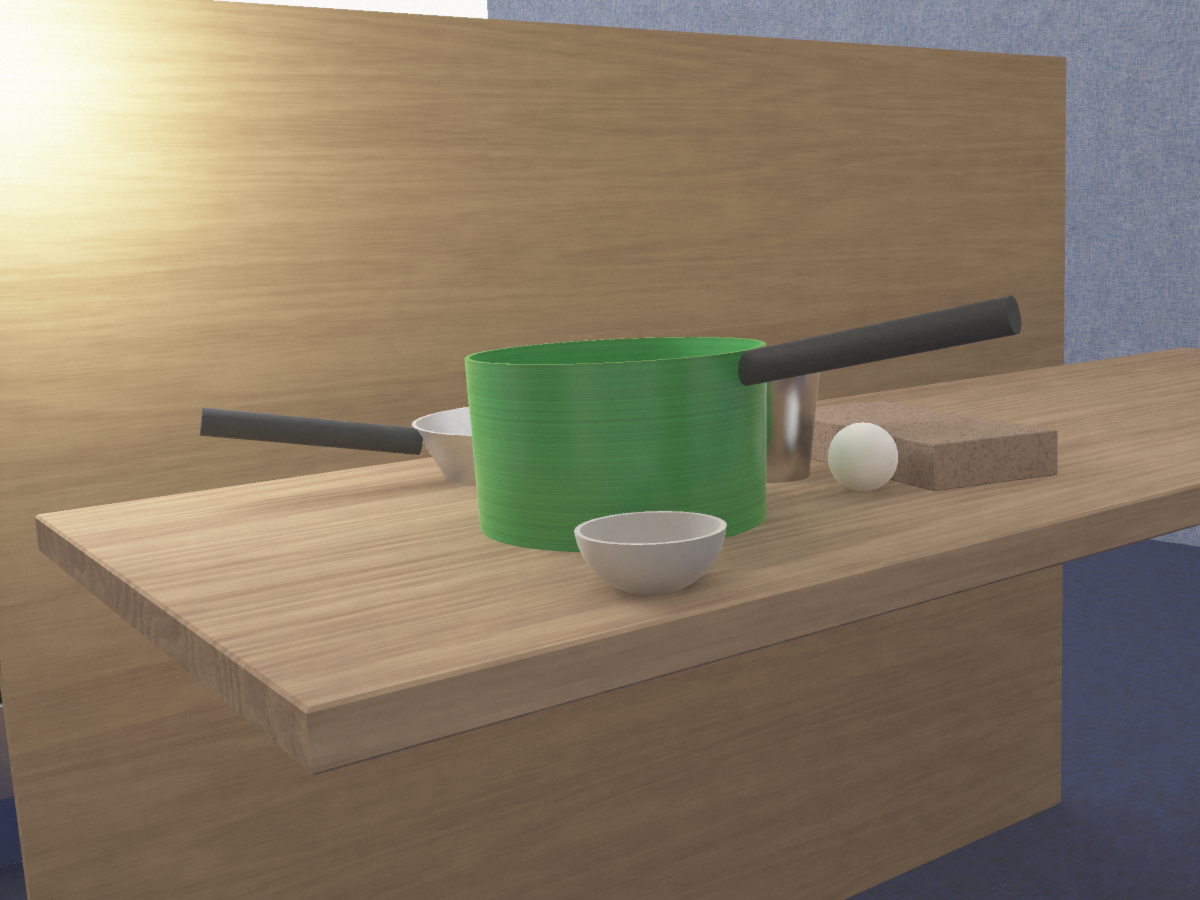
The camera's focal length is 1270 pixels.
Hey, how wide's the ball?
around 48 mm

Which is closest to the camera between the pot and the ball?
the pot

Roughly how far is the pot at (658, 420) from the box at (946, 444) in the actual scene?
around 255 mm

